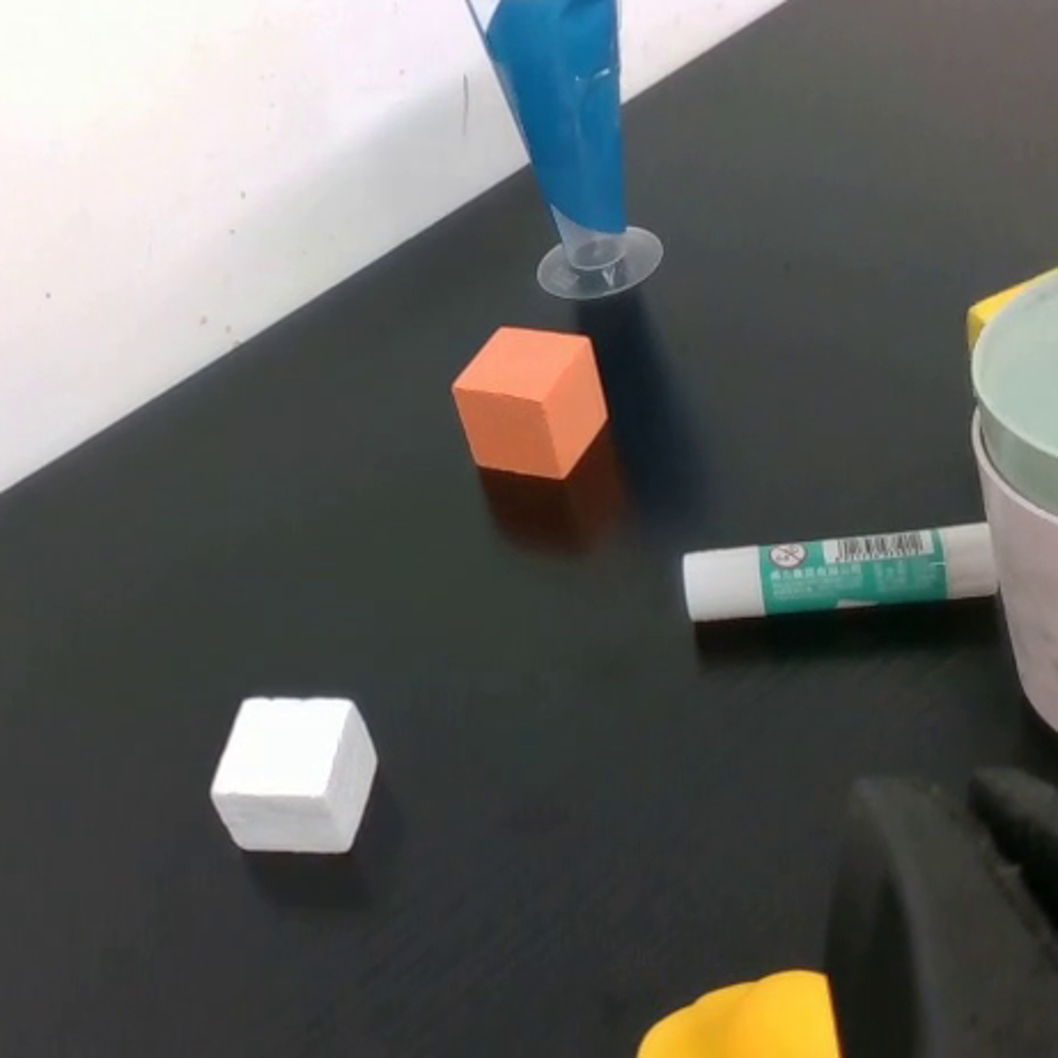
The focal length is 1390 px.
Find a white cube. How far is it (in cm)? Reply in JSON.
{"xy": [297, 772], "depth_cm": 38.3}
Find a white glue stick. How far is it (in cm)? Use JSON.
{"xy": [919, 565], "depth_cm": 38.4}
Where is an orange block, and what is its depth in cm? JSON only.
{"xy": [531, 398], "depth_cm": 46.6}
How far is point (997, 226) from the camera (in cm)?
54.3
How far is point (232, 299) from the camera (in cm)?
63.0
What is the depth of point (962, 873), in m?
0.095
